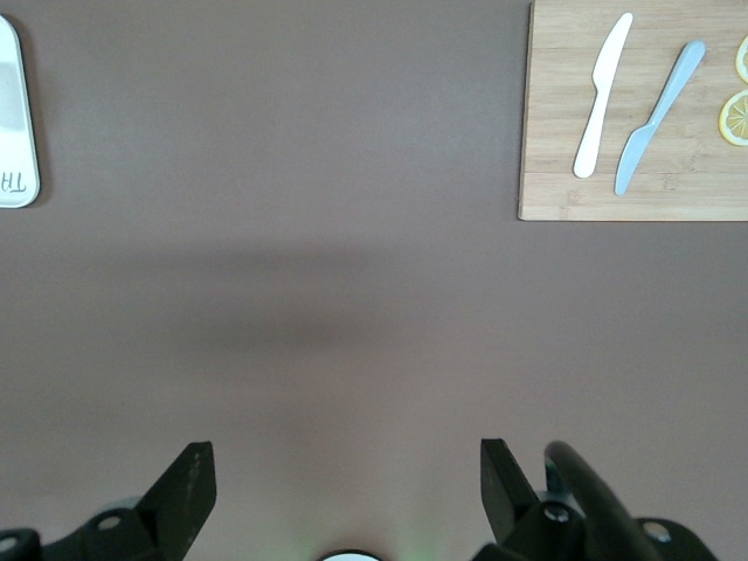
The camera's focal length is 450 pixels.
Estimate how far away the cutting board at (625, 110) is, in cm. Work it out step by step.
True span ~ 21.4 cm
Opposite edges: (525, 110), (720, 110)
Span in the image = 720 - 525 = 195 px
Distance from the camera = focal length * true span / span in the image = 450 * 21.4 / 195 = 49.4 cm
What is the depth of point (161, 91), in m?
0.523
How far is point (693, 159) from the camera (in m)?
0.509
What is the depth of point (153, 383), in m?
0.605
